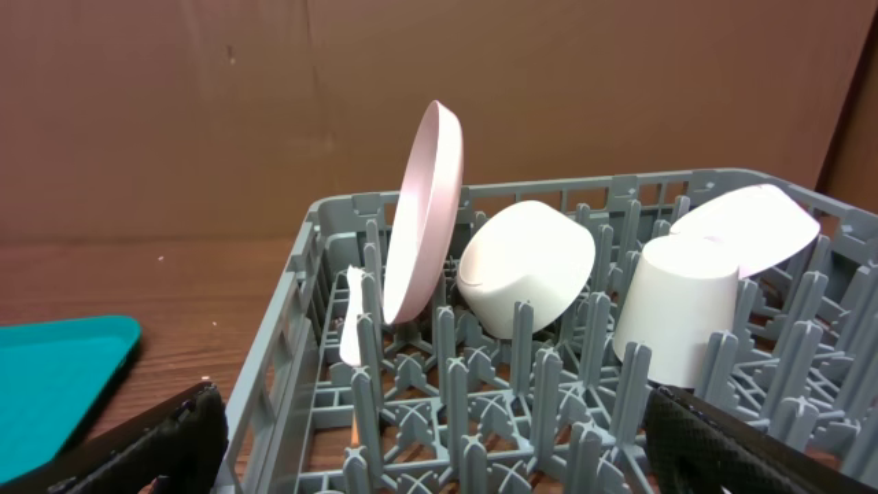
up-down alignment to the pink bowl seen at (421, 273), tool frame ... down 0.065 meters
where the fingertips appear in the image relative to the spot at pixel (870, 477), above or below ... above
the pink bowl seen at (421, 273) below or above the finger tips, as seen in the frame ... above
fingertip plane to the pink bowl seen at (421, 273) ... 0.183 meters
